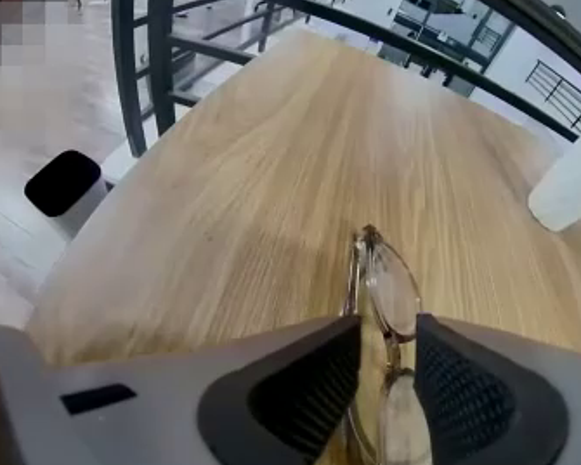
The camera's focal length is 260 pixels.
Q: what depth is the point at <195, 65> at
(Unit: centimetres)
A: 119.9 cm
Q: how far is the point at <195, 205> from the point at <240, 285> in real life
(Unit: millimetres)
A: 57 mm
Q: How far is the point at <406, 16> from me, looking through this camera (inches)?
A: 159.2 in
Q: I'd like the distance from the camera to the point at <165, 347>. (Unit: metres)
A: 0.121 m
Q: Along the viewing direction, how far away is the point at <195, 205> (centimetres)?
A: 16.5 cm
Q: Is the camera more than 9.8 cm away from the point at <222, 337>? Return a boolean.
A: true
